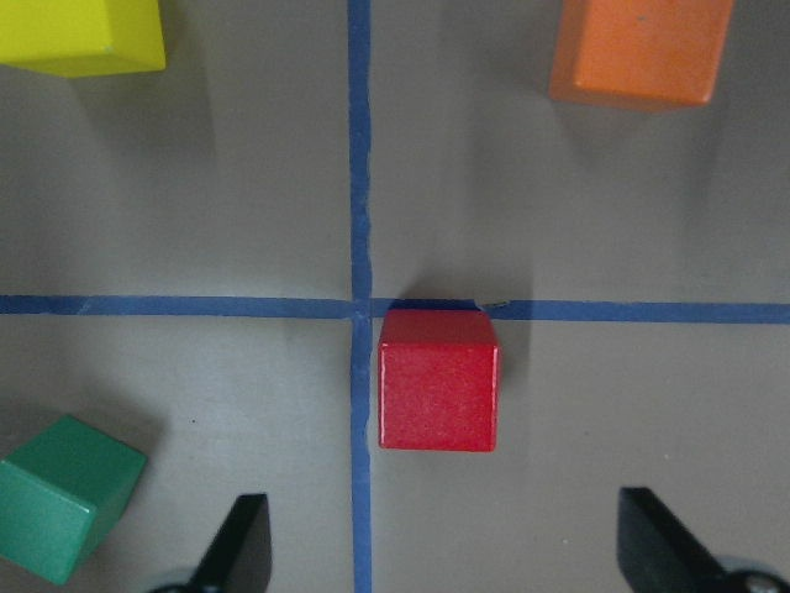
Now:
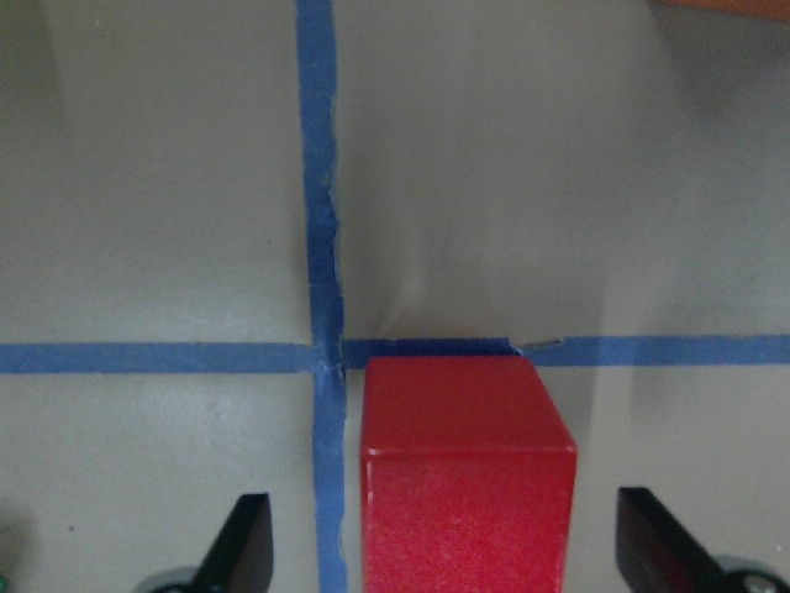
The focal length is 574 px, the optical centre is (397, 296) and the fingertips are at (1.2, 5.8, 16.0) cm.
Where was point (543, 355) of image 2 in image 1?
[496, 311]
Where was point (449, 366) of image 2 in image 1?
[436, 313]
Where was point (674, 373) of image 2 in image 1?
[581, 325]
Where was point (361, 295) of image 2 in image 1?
[383, 271]
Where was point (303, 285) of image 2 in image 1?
[347, 264]
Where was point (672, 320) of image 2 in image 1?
[577, 291]
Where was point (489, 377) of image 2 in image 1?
[459, 318]
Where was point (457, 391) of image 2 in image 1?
[438, 323]
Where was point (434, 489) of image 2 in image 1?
[420, 368]
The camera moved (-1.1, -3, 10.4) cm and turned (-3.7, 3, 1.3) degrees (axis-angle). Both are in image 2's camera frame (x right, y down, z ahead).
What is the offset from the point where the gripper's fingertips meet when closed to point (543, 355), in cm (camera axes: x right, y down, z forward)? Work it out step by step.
Same point in image 1: (496, 311)
Lens distortion: small
With the camera's turn undone = (496, 311) rotated by (3.7, -3, -1.3) degrees = (465, 272)
Parallax in y = 272 - 355 = -83 px
Pixels from centre = 272 - 296 = -24 px
Depth = (focal length · move down - pixels from centre · move ahead) / parallax = (574 · (-3) - (-24) · 10.4) / (-83) = (-1722 - (-249.6)) / (-83) = -1472.4 / (-83) = 17.7 cm
Right of the camera = (x - centre x) · depth / focal length = (543 - 397) · 17.7 / 574 = 4.5 cm
Down from the camera = (y - centre y) · depth / focal length = (355 - 296) · 17.7 / 574 = 1.8 cm
Offset = (right, down, depth) - fingertips = (4.5, 1.8, 17.7) - (1.2, 5.8, 16.0) = (3.3, -4.0, 1.7) cm
Between the fingers? no
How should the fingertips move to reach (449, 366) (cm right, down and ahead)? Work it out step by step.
Same point in image 1: (436, 313)
Lens distortion: small
With the camera's turn undone = (436, 313) rotated by (3.7, -3, -1.3) degrees = (406, 275)
Parallax in y = 275 - 366 = -91 px
Pixels from centre = 275 - 296 = -21 px
Depth = (focal length · move down - pixels from centre · move ahead) / parallax = (574 · (-3) - (-21) · 10.4) / (-91) = (-1722 - (-218.4)) / (-91) = -1503.6 / (-91) = 16.5 cm
Right of the camera = (x - centre x) · depth / focal length = (449 - 397) · 16.5 / 574 = 1.5 cm
Down from the camera = (y - centre y) · depth / focal length = (366 - 296) · 16.5 / 574 = 2.0 cm
Offset = (right, down, depth) - fingertips = (1.5, 2.0, 16.5) - (1.2, 5.8, 16.0) = (0.3, -3.8, 0.5) cm
Between the fingers? no
